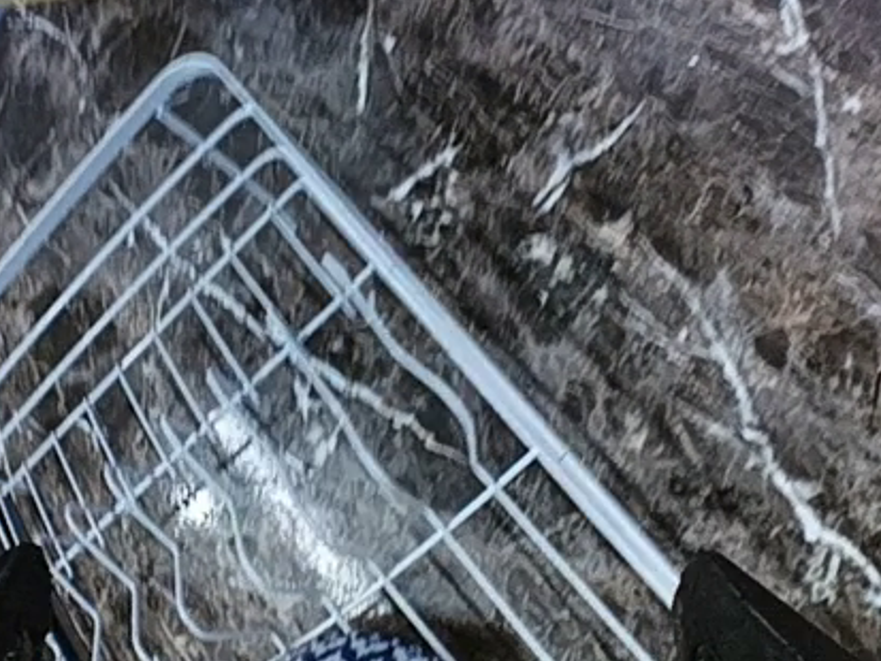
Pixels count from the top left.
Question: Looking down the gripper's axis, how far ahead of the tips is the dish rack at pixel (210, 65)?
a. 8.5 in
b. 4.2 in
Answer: a

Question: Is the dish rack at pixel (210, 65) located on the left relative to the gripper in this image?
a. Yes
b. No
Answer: a

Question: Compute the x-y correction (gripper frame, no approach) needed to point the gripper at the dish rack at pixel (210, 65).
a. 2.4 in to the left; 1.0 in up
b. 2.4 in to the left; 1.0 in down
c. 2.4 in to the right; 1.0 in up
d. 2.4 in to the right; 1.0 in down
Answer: a

